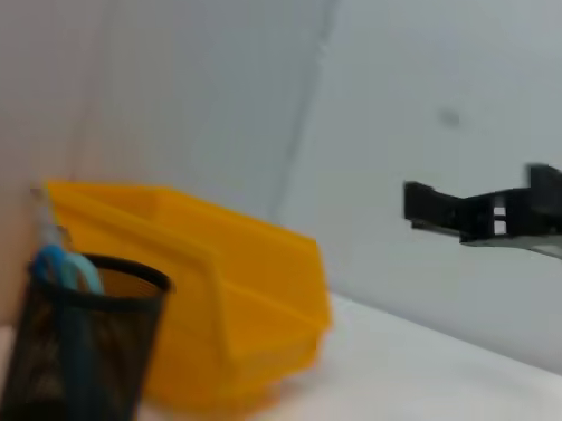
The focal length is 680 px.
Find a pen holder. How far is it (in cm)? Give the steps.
Location: (75, 348)
Edges: (16, 329), (149, 360)
Apparent span = sqrt((149 - 16)^2 + (360 - 329)^2) = 137 px
Physical span ≈ 7.4 cm
Depth = focal length * physical span / apparent span = 680 * 7.4 / 137 = 36.7 cm
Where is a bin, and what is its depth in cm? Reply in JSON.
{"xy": [237, 298], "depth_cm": 59.5}
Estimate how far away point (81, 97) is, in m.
0.564
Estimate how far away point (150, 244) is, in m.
0.485
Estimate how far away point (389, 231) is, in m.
0.893
